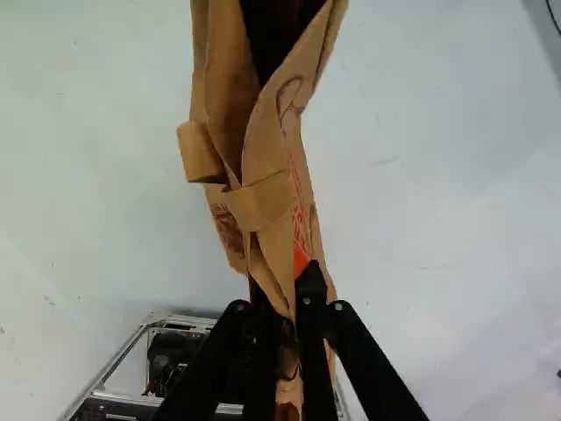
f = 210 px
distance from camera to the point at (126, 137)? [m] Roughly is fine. 0.57 m
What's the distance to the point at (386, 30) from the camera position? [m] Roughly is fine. 0.57 m
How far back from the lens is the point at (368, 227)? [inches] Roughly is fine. 27 in
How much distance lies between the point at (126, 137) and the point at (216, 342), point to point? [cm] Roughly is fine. 69 cm
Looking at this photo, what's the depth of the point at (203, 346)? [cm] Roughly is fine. 10 cm
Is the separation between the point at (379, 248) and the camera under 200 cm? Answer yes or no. yes
